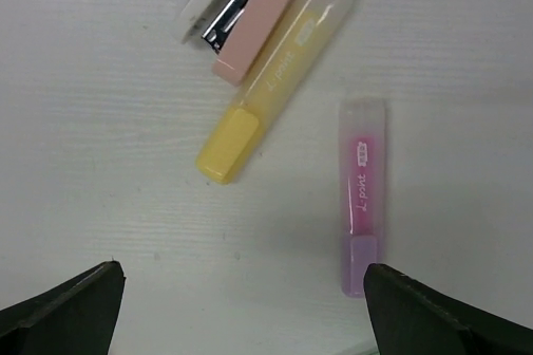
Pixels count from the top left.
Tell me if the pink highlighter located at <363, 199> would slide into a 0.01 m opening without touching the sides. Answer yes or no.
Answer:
no
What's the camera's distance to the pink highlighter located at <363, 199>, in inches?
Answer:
The pink highlighter located at <363, 199> sits about 8.8 in away.
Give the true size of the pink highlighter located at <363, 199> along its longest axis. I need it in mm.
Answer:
close to 112 mm
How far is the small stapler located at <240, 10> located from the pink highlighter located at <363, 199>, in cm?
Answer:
About 11.3 cm.
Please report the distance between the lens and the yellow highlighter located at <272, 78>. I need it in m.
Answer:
About 0.204 m from the camera.
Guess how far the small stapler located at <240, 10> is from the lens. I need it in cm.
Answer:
Roughly 18.7 cm from the viewpoint.
